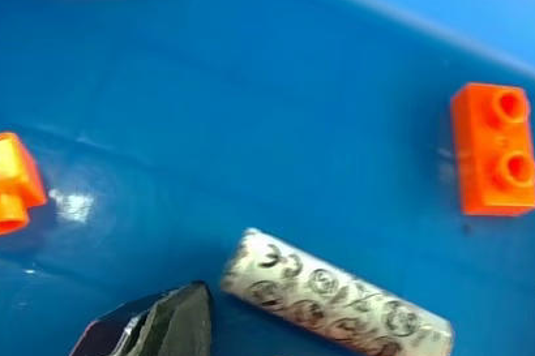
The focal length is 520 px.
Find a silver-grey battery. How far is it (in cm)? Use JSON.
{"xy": [270, 274], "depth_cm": 10.1}
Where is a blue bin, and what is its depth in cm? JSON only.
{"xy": [262, 81], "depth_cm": 12.4}
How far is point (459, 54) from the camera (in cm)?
13.9
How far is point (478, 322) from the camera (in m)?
0.124
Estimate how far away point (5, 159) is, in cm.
8.7
